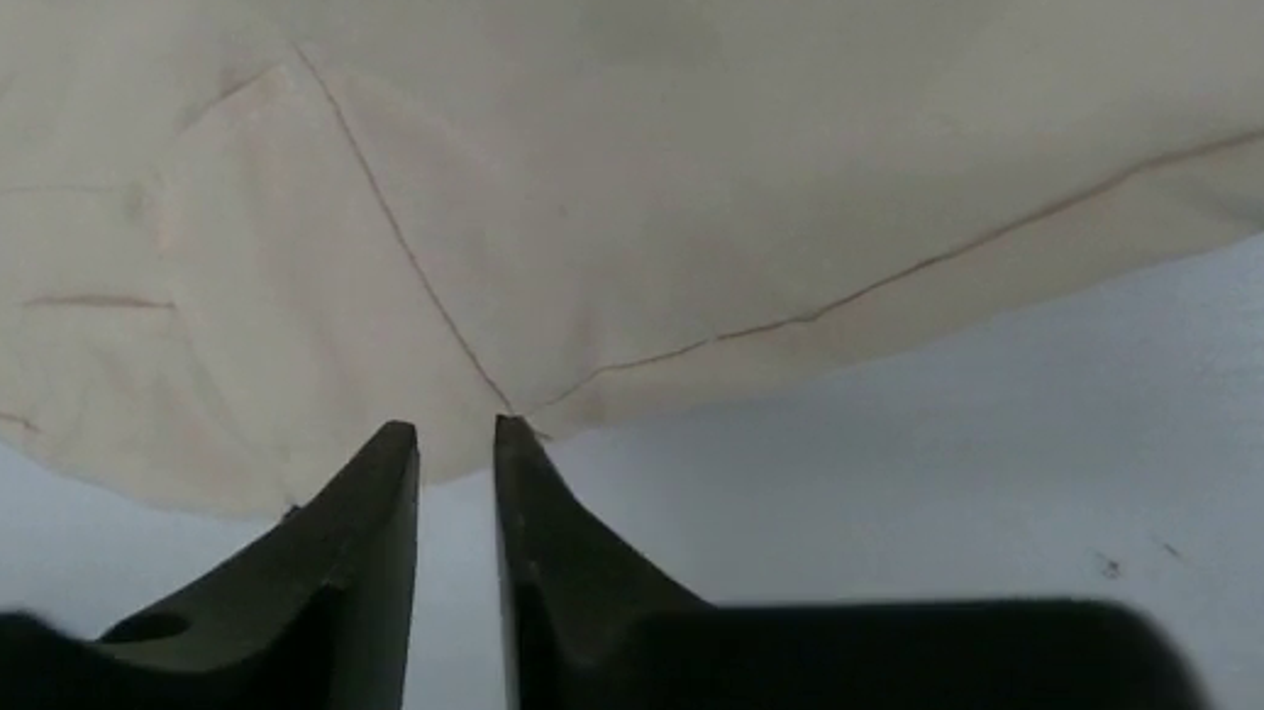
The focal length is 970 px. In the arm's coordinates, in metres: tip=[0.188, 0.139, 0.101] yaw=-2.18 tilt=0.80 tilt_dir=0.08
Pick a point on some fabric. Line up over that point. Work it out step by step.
Fabric: at (245, 93)
Where the gripper would land: (653, 321)
Gap right in the image ≈ -0.085 m
Gap up in the image ≈ 0.048 m
Image right, in the arm's axes = (cos(yaw), sin(yaw)) = (cos(-2.18), sin(-2.18)) = (-0.572, -0.820)
Image up, in the arm's axes = (-sin(yaw), cos(yaw)) = (0.820, -0.572)
Move = gap right × image right + gap up × image up = -0.085 × (-0.572, -0.820) + 0.048 × (0.820, -0.572) = (0.088, 0.042) m
Goal = tip + move = (0.188, 0.139) + (0.088, 0.042) = (0.276, 0.181) m
Length of the move = √(0.088² + 0.042²) = 0.098 m
Lined up before moving (within 0.02 m)? 0.098 ≥ 0.02, so no
